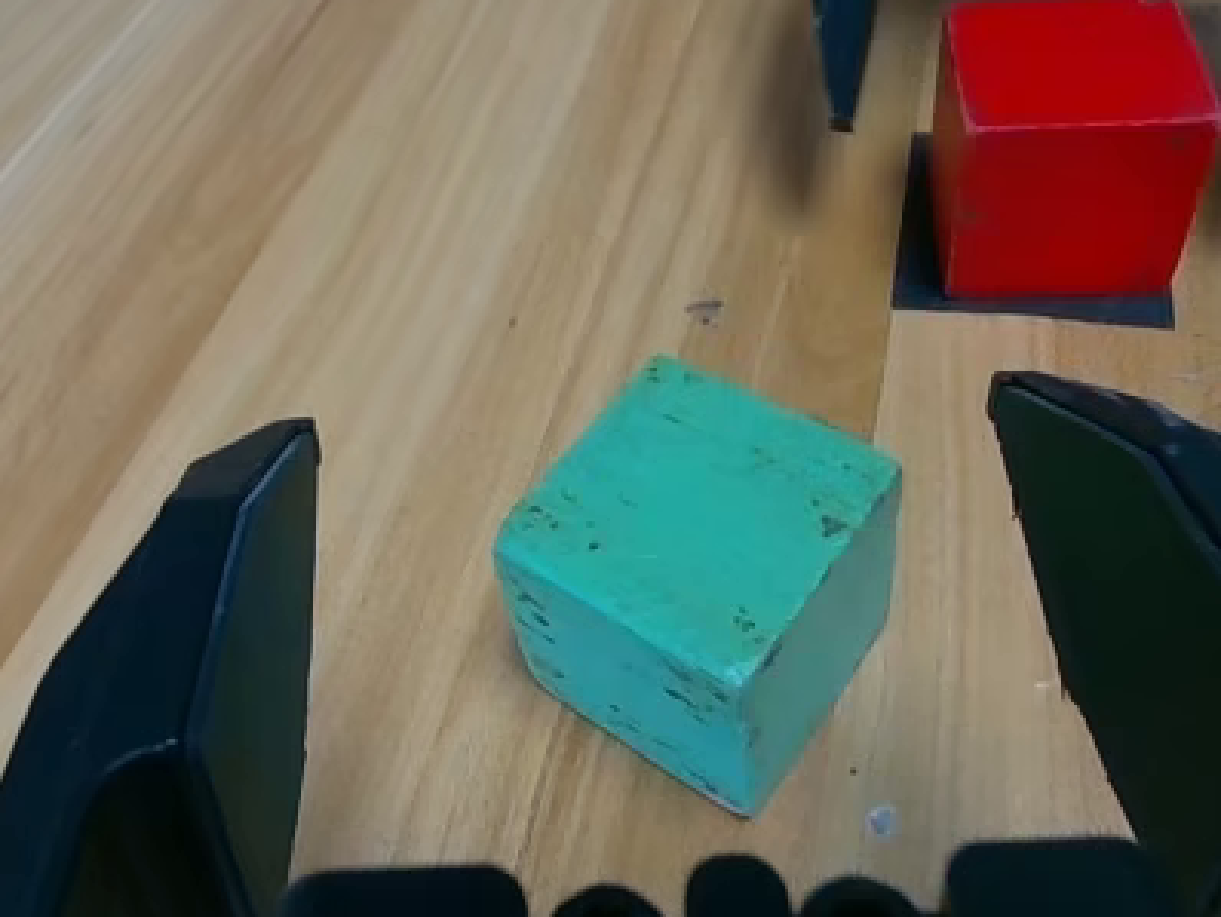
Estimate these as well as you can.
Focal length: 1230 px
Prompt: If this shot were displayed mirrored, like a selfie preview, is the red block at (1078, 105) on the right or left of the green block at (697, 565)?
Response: left

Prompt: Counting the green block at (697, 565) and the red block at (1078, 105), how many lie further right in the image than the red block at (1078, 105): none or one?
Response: none

